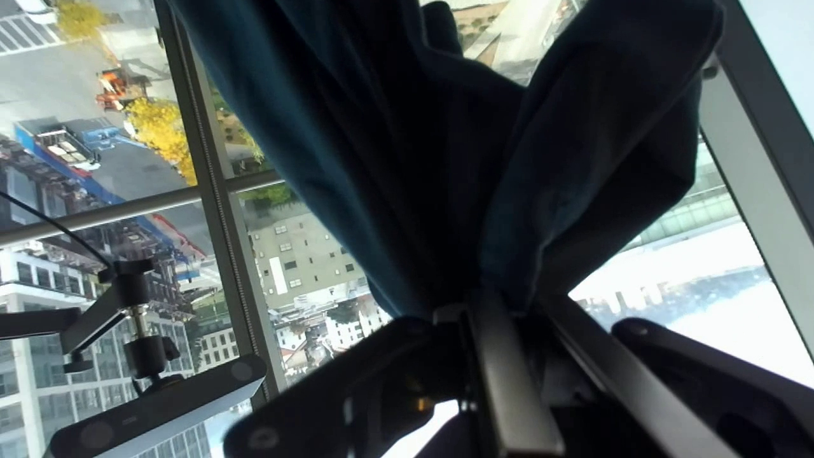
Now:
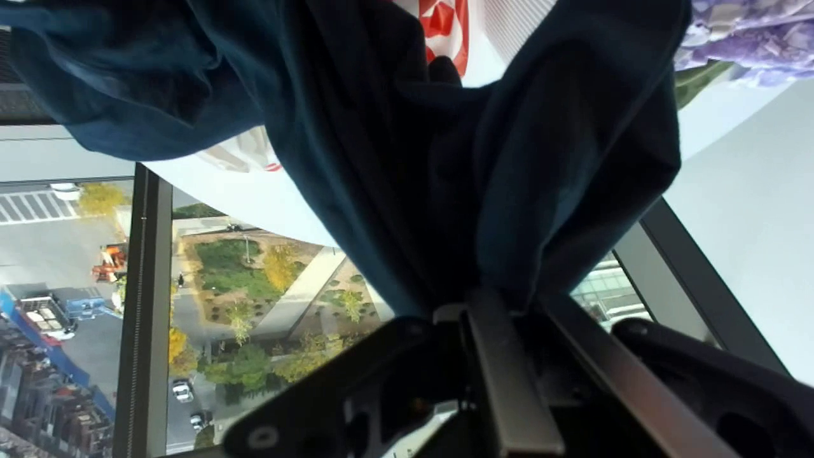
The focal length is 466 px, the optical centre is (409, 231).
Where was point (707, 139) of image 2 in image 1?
out of view
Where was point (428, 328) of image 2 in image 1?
on the gripper
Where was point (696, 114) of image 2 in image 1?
out of view
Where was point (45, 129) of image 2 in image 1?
out of view
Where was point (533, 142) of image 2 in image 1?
moved
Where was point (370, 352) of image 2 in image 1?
on the gripper
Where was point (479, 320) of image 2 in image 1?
on the gripper
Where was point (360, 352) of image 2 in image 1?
on the gripper
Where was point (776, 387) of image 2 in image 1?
on the gripper
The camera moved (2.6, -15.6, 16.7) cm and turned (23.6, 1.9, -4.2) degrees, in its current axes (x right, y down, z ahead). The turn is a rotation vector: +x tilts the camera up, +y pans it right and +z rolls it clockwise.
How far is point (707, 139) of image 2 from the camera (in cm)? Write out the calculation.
Match in image 1: out of view, so can't triangulate
Depth by eye ~ 76.8 cm
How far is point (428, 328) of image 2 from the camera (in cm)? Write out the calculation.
Match in image 1: it moves with the camera, so can't triangulate
Depth by eye ~ 11.8 cm
